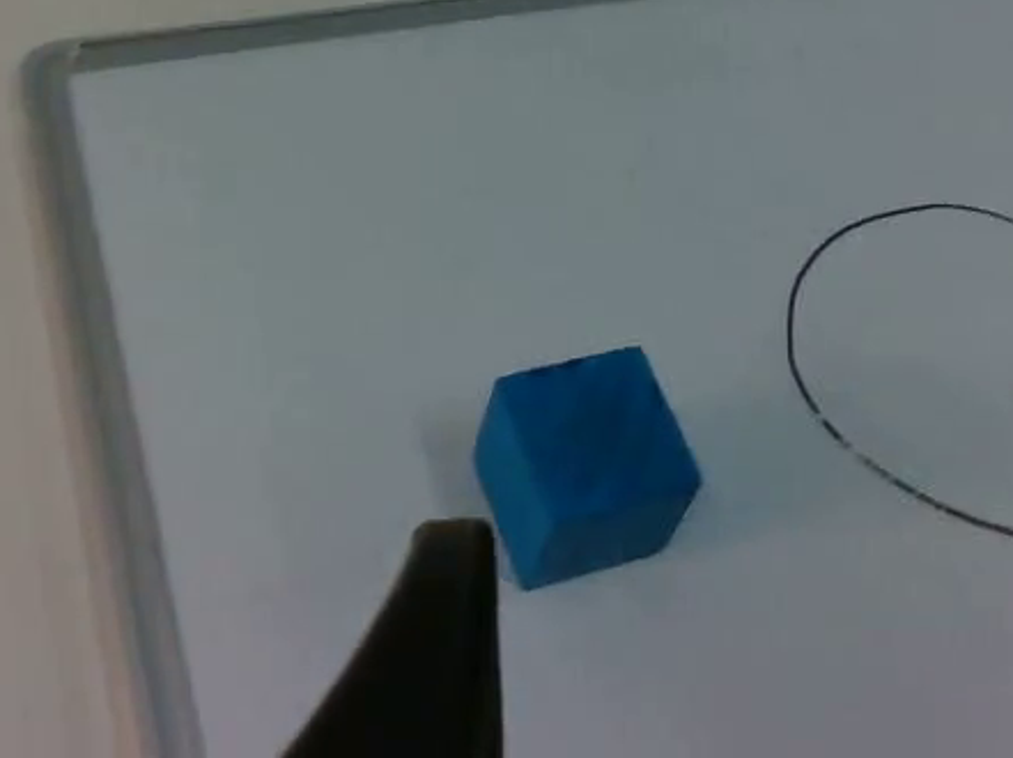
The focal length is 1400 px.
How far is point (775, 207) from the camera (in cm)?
54.8
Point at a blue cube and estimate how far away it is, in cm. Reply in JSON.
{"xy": [586, 469], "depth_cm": 39.6}
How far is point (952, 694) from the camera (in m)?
0.432
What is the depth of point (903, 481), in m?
0.477
